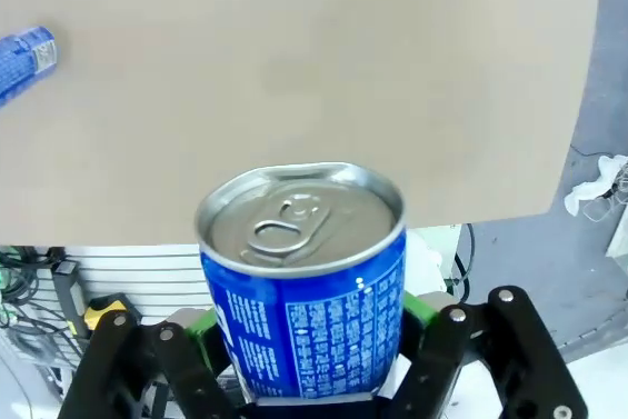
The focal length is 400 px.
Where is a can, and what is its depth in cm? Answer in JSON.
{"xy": [302, 241], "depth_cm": 8.4}
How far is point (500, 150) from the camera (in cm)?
41.6
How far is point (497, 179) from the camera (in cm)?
43.5
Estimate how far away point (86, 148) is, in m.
0.358
